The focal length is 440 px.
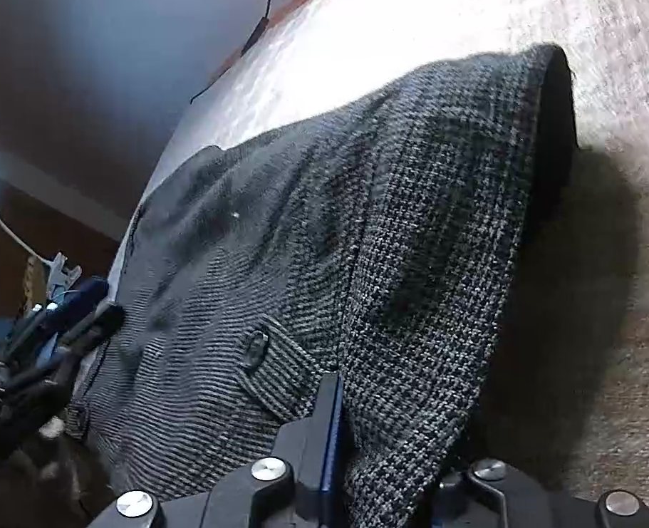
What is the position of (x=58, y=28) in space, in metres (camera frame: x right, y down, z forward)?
(-0.619, -0.525, 0.753)

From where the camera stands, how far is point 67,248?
1384mm

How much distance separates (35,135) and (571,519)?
5.305 ft

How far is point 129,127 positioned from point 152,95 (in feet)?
0.725

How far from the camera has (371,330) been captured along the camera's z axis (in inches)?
4.04

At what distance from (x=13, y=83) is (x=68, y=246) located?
24.43 inches

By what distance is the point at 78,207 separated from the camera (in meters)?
1.456

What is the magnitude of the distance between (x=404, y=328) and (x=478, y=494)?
0.139 feet

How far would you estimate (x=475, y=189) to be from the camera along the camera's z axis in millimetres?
102

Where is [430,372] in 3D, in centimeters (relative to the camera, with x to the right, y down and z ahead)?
(2.3, 2.4, 9.4)

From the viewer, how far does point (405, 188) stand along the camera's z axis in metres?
0.109

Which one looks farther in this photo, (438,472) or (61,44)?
(61,44)

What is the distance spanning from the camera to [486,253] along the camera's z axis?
0.097 m

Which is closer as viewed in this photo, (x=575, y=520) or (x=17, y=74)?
(x=575, y=520)

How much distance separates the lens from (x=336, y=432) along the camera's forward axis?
0.091 meters

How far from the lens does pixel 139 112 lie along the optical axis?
0.974 m

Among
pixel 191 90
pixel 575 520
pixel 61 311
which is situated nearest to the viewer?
pixel 575 520

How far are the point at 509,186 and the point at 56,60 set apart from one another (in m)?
1.180

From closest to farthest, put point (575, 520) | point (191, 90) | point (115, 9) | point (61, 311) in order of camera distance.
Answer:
point (575, 520) < point (61, 311) < point (115, 9) < point (191, 90)

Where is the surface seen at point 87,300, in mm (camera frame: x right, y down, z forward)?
(-172, 26, 284)

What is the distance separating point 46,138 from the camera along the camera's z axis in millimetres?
1214

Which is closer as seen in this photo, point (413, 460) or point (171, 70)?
point (413, 460)

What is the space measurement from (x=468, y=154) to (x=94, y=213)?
5.514 ft
